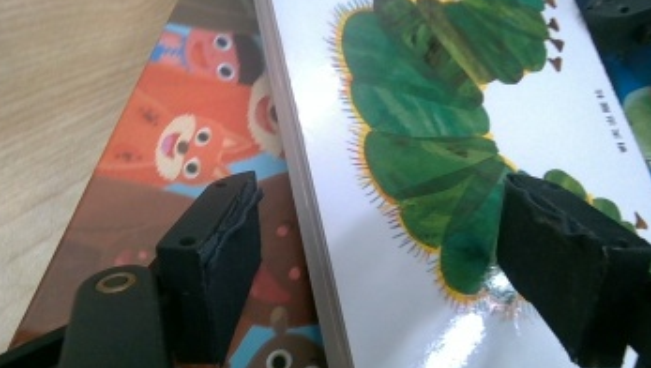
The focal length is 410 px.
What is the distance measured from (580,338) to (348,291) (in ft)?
0.134

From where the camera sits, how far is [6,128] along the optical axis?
116 millimetres

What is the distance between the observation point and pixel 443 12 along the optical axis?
0.387 ft

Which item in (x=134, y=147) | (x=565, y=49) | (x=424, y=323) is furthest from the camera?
(x=565, y=49)

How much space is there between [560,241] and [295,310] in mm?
66

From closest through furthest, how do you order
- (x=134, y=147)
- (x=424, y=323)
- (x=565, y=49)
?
1. (x=424, y=323)
2. (x=134, y=147)
3. (x=565, y=49)

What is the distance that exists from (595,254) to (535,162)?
0.054m

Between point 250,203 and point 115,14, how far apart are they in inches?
3.79

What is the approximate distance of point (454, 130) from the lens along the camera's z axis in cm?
10.2

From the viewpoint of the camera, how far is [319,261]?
0.271 ft

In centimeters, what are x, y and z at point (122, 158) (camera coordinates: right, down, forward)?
(-5.1, -0.6, 10.4)

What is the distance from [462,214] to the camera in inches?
3.73

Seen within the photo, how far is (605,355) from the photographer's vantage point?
6.1 centimetres

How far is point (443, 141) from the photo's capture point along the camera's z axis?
0.326ft

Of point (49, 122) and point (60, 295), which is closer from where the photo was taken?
point (60, 295)

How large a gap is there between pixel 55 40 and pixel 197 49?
4.7cm

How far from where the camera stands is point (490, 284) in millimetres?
92

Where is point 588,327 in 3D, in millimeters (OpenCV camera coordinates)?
(42, 23, 62)

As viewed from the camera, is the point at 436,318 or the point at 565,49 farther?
the point at 565,49

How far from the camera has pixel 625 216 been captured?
0.394 feet

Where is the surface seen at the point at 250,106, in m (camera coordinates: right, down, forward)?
(-0.022, -0.023, 0.121)

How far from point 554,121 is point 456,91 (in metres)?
0.039

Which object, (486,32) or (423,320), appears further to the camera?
(486,32)
